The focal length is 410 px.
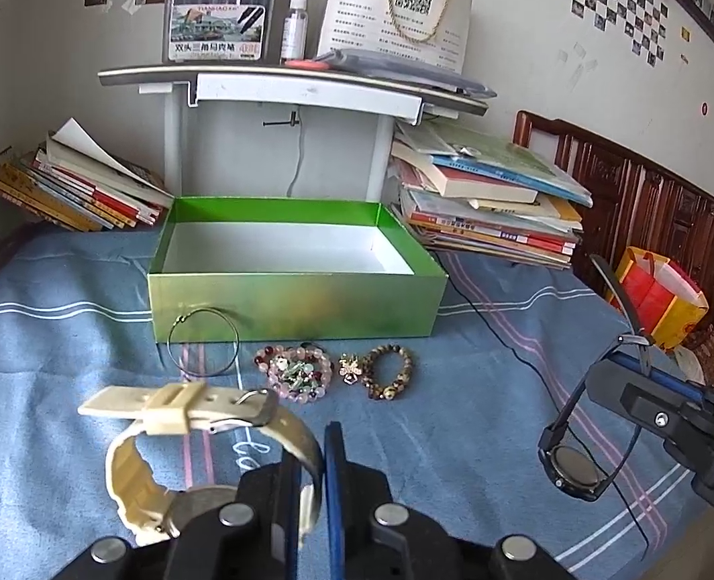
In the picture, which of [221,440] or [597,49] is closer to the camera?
[221,440]

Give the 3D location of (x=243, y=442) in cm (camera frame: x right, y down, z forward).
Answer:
(-7.9, 10.8, 27.1)

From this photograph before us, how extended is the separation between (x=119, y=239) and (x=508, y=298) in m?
0.542

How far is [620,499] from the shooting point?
10.63 inches

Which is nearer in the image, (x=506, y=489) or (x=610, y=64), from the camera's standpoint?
(x=506, y=489)

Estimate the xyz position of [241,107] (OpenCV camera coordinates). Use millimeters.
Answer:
(-187, -316, 638)

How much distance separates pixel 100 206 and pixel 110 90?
0.228 metres

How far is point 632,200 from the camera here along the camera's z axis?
3.258 ft

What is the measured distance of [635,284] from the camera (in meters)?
0.834

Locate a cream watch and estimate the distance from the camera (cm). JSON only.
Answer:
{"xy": [189, 414], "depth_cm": 9.3}

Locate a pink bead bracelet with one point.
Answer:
(294,371)

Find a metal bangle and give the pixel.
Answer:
(204, 344)

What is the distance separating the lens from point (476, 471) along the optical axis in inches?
11.17

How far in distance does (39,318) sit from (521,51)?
0.947 m

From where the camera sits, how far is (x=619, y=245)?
104.0 cm

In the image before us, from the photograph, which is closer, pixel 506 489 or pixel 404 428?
pixel 506 489

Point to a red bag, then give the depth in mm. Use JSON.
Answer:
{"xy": [659, 294], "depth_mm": 800}

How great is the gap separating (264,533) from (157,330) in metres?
0.309

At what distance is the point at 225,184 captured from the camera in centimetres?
70.0

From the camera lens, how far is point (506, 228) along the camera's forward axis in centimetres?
62.8

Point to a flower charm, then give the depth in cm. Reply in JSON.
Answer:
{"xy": [350, 369], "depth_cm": 34.8}

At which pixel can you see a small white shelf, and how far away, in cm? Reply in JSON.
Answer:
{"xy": [290, 86], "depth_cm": 38.9}

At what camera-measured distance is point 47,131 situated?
0.525 meters
